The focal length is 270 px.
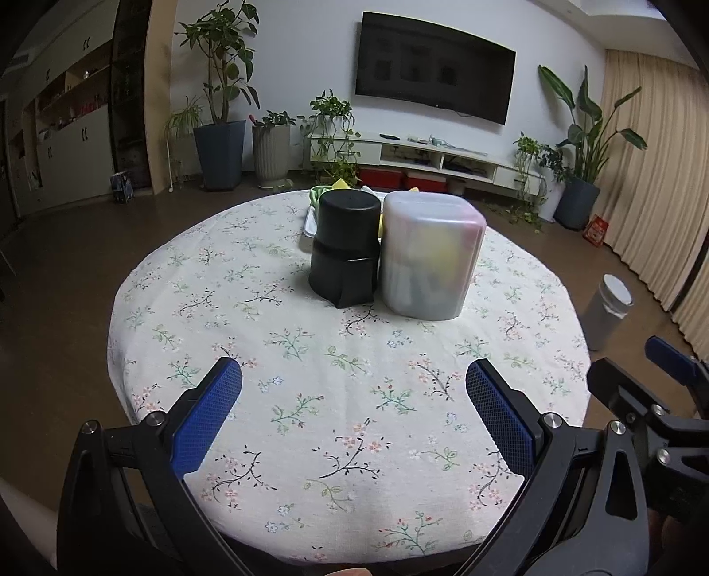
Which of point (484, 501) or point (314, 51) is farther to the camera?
point (314, 51)

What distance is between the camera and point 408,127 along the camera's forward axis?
1.955 meters

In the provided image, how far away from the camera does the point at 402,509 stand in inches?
5.64

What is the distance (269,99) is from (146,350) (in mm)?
2178

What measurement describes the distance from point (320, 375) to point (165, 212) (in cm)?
195.7

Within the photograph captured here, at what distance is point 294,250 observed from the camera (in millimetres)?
403

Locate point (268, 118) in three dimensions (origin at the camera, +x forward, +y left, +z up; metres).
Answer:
(1.620, 0.592, 1.166)

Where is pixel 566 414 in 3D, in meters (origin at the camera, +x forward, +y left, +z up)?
(0.201, -0.229, -0.141)

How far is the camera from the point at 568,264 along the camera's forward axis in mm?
1478

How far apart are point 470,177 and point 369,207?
207.8 centimetres

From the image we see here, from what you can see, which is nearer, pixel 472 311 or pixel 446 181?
pixel 472 311

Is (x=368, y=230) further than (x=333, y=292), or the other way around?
(x=333, y=292)

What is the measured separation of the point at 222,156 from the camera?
1.677 meters

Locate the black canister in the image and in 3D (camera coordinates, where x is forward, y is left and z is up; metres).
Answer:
[347,246], at (0.287, 0.006, 0.038)

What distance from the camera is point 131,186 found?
69.80 inches

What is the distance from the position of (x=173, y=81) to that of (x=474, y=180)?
2.833 m

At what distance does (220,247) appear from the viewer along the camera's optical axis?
39.3 cm

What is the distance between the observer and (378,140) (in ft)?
5.824

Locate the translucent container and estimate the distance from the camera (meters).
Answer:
(429, 255), 0.265 meters
